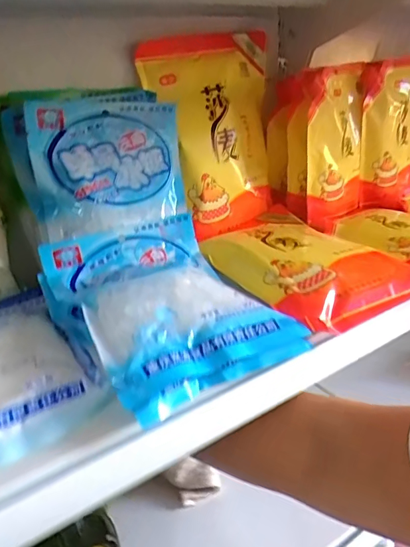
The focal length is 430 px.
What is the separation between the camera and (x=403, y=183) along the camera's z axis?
27.00 inches

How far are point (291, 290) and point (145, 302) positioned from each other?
0.132 metres

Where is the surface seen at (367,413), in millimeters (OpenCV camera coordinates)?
(116, 100, 312)

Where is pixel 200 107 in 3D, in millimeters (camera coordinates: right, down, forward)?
(-6, -213, 558)

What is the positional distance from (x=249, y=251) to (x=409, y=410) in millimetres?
228

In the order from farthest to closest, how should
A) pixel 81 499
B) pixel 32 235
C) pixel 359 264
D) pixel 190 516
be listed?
pixel 190 516 → pixel 32 235 → pixel 359 264 → pixel 81 499

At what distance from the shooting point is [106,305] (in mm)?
350

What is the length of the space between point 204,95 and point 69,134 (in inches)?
8.07

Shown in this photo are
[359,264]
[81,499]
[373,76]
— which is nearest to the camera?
[81,499]

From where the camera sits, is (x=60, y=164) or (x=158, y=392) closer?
(x=158, y=392)

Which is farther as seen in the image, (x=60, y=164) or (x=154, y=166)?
(x=154, y=166)

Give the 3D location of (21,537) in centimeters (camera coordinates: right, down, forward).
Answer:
(-10.4, 15.0, 24.7)

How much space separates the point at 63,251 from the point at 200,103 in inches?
10.78

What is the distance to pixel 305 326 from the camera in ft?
1.121

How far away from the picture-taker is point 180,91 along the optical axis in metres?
0.548

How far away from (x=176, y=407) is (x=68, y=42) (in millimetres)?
570

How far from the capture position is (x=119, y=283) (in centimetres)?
37.4

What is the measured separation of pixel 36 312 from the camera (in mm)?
431

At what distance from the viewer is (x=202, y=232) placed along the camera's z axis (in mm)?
579

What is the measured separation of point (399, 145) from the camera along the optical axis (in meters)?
0.658

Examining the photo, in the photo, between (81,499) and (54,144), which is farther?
(54,144)

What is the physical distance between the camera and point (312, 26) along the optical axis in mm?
731

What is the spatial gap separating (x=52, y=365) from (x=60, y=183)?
0.647ft
